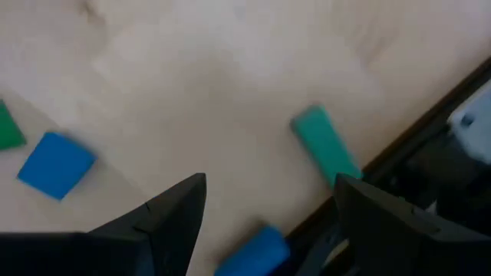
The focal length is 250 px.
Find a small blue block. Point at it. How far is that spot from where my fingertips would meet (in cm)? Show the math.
Where the fingertips would meet: at (270, 181), depth ≈ 10.9 cm
Small blue block: at (60, 161), depth ≈ 15.3 cm
Forward = object depth − fingertip depth = 15.3 − 10.9 = 4.4 cm
Right of the fingertips ≈ -12.7 cm
Down from the fingertips ≈ -0.5 cm
Distance = √(forward² + right² + down²) = √(4.4² + (-12.7)² + (-0.5)²) = 13.4 cm
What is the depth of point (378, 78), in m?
0.186
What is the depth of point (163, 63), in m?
0.165
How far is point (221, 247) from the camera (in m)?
0.210
